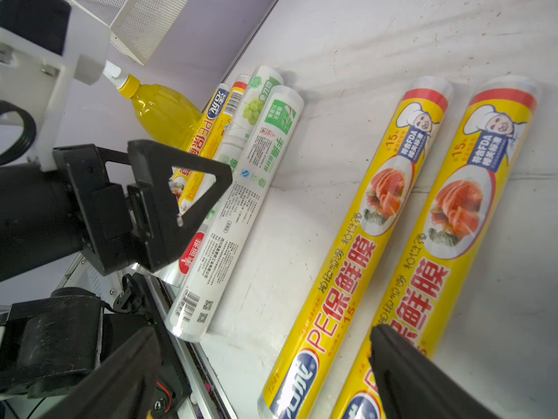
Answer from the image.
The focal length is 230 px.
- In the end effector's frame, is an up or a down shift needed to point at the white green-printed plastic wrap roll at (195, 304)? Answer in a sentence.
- It's down.
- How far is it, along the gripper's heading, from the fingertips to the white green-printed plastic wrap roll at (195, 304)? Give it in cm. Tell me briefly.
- 13.0cm.
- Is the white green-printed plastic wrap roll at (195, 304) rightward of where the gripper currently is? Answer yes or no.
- No.
